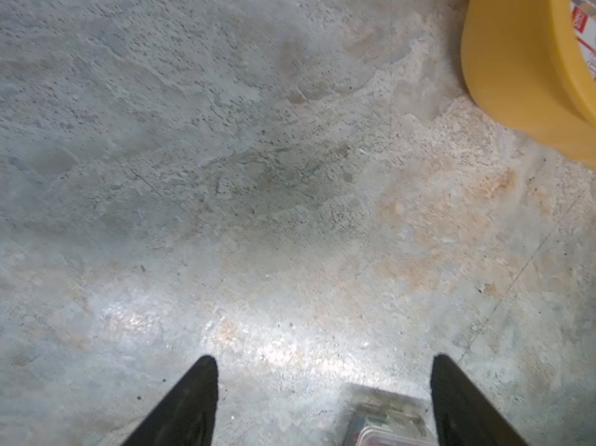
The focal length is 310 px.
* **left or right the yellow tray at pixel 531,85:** right
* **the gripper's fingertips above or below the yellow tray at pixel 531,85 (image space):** below
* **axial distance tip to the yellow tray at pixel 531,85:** 6.0 cm
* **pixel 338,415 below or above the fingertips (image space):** below
